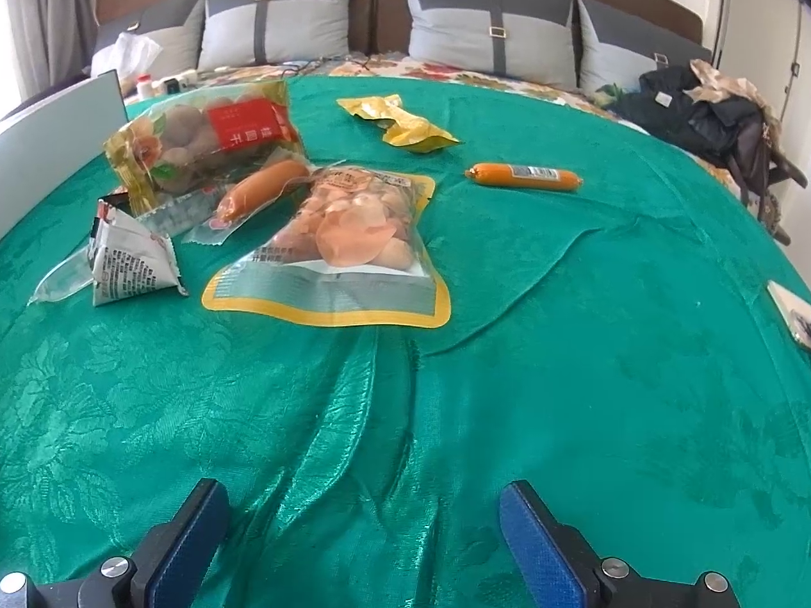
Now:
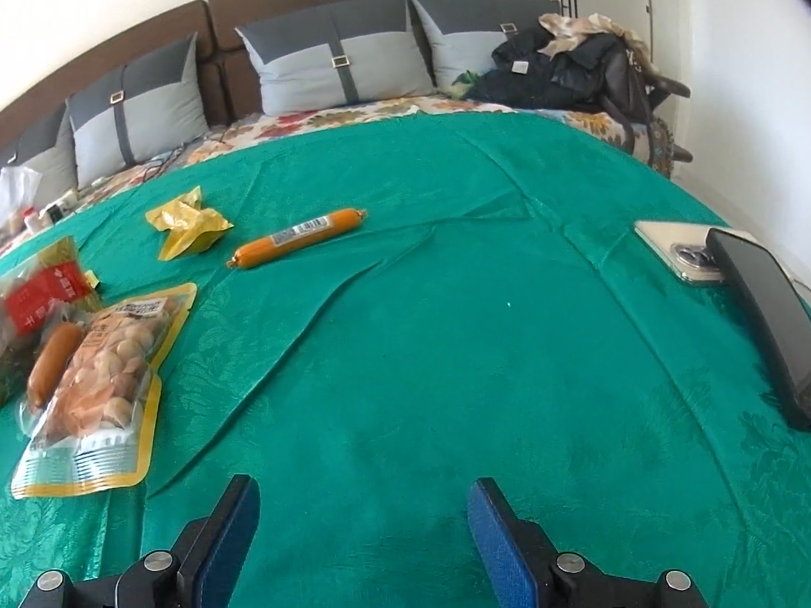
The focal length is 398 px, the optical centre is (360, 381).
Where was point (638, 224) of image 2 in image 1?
[771, 284]
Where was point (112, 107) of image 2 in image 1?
[255, 4]
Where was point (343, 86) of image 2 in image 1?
[494, 55]
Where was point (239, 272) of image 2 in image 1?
[474, 184]
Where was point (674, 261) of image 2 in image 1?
[792, 323]
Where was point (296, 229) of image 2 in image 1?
[531, 169]
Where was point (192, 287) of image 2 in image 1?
[428, 179]
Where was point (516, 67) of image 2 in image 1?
[659, 98]
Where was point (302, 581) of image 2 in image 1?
[592, 465]
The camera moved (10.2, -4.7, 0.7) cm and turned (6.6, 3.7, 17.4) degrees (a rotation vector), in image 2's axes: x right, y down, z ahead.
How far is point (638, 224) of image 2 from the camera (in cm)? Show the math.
Match in image 1: (771, 284)
Lens distortion: too large to triangulate
Depth by eye ≈ 22.5 cm
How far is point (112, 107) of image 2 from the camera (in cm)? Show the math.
Match in image 1: (255, 4)
Lens distortion: too large to triangulate
Depth by eye ≈ 91.9 cm
